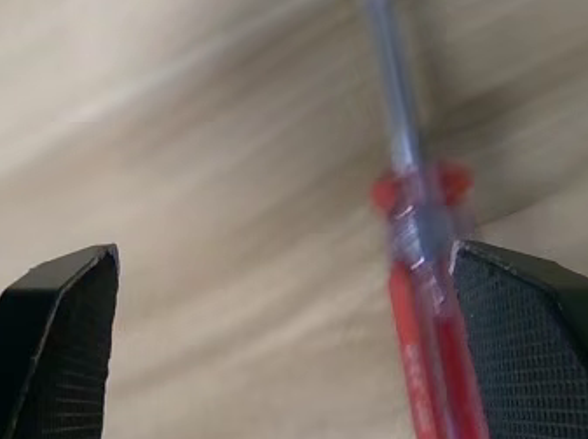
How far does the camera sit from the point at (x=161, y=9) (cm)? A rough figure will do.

19cm

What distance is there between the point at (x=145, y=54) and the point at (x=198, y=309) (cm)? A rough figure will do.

7cm

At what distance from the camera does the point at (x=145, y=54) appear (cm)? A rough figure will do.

19cm

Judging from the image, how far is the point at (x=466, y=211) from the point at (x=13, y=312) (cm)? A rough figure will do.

12cm

